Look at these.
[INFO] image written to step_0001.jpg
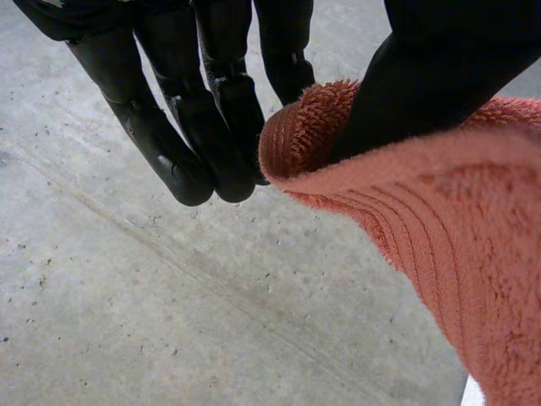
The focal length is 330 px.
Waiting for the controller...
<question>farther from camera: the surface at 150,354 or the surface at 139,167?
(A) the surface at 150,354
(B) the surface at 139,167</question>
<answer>B</answer>
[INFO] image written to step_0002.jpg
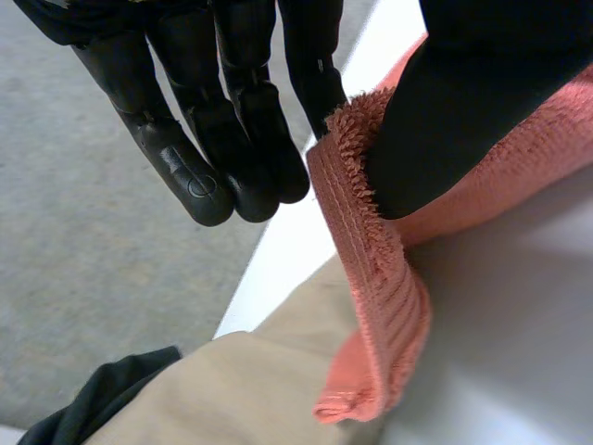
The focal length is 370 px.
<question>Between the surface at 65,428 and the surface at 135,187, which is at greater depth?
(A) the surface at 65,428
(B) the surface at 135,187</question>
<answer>B</answer>
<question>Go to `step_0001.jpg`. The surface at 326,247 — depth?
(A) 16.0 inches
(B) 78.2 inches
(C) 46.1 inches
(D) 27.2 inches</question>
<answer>D</answer>
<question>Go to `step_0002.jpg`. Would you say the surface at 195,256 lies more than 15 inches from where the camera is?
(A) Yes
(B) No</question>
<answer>A</answer>
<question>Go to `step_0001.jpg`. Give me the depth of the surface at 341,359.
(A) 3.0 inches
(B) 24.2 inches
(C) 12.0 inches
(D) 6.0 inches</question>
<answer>B</answer>
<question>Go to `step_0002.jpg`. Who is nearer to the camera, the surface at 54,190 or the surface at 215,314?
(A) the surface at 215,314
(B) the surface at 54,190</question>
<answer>B</answer>
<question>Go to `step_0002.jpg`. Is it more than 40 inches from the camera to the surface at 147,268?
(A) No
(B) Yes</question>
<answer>A</answer>
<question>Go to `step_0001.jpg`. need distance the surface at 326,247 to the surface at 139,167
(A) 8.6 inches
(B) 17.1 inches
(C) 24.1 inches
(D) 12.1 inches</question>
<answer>B</answer>
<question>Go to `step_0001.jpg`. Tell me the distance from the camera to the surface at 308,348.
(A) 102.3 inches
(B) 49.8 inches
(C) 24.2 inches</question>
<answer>C</answer>
